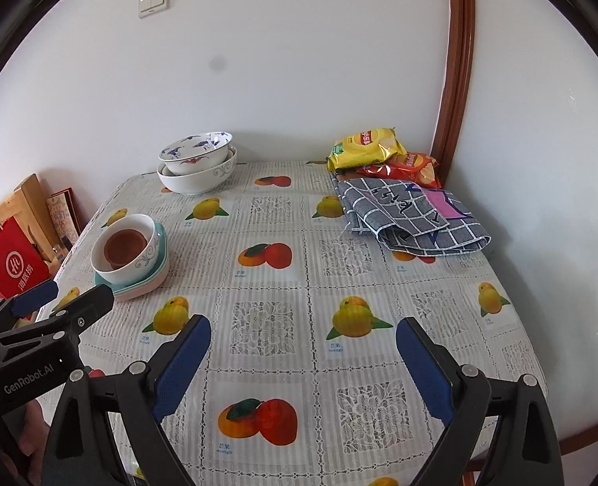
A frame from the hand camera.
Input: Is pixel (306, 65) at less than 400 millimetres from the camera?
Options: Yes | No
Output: No
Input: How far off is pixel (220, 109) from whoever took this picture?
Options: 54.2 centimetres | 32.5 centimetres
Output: 54.2 centimetres
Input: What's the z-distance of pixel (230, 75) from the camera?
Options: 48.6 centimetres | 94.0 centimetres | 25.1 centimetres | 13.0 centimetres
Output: 48.6 centimetres
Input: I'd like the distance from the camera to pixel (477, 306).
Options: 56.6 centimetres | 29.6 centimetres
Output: 29.6 centimetres
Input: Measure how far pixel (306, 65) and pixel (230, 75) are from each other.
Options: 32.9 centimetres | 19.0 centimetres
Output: 19.0 centimetres
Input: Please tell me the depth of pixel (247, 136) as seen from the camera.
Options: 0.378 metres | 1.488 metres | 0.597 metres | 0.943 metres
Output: 0.597 metres
